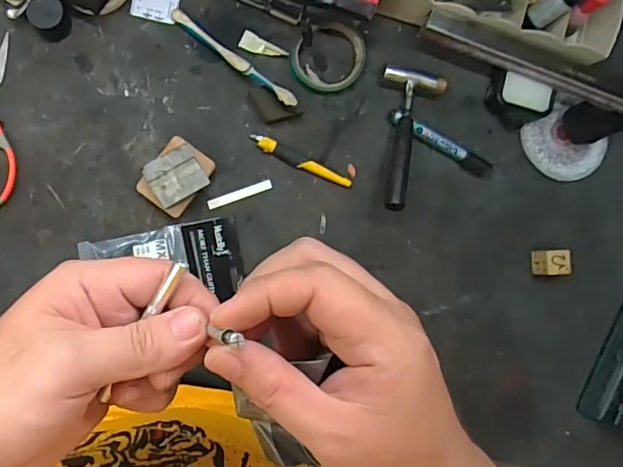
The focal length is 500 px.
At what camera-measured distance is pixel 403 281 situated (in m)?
0.650

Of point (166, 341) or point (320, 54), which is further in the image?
point (320, 54)

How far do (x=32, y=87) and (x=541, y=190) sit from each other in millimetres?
634

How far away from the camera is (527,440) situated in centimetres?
65.9

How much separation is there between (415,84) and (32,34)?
1.509 feet

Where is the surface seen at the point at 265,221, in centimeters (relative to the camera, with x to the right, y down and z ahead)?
(-5.9, -1.4, 61.3)

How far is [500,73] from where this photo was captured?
0.670 metres

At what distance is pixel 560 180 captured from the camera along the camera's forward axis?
0.700 m

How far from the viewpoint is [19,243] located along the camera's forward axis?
0.541 m

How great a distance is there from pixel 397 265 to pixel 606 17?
1.263ft

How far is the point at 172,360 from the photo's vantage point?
22.7 centimetres

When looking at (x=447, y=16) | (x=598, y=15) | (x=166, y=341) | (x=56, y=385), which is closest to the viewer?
(x=56, y=385)

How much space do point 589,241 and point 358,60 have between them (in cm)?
38.1

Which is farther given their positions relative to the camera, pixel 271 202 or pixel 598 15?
pixel 598 15

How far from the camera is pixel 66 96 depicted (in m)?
0.559

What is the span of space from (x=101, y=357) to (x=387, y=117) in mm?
511

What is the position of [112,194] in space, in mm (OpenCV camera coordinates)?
(-235, -46, 565)

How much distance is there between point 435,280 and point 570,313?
189 mm

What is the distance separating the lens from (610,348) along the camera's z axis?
71.0 centimetres

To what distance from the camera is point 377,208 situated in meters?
0.643

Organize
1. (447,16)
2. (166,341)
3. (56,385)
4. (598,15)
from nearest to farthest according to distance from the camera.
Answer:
1. (56,385)
2. (166,341)
3. (447,16)
4. (598,15)

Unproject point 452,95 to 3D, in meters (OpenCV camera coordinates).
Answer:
(0.174, -0.174, 0.675)

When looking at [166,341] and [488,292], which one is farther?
[488,292]
